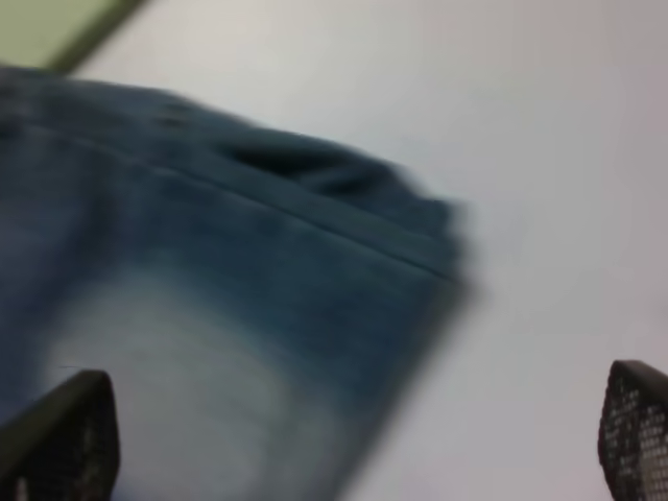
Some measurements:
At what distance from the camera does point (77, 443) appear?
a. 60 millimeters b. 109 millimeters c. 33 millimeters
b. 109 millimeters
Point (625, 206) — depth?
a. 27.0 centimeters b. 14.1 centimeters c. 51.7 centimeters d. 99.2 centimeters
a. 27.0 centimeters
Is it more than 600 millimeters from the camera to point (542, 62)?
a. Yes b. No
b. No
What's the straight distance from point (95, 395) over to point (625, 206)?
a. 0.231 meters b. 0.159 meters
a. 0.231 meters
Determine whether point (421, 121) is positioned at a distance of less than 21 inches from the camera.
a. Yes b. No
a. Yes
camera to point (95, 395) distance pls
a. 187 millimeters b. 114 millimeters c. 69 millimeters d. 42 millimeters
b. 114 millimeters
